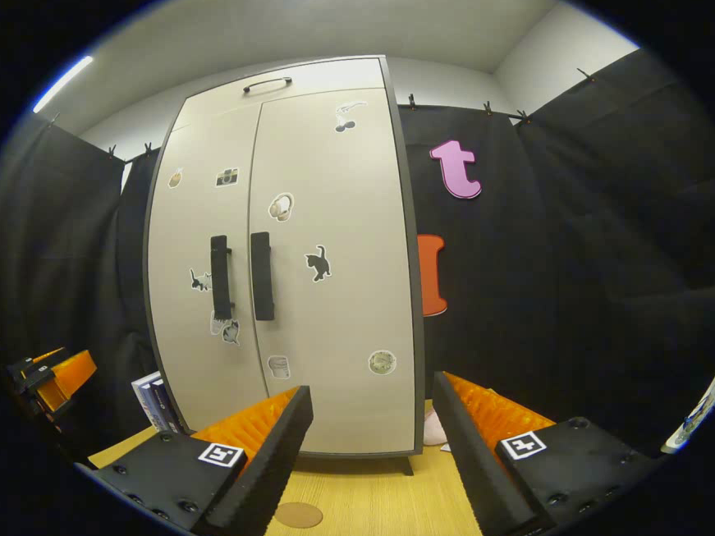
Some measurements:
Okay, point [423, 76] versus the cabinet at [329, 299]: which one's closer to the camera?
cabinet at [329, 299]
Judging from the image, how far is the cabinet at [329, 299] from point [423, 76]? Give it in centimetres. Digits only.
189
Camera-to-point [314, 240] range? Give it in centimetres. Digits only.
41
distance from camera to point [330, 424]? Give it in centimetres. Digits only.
41
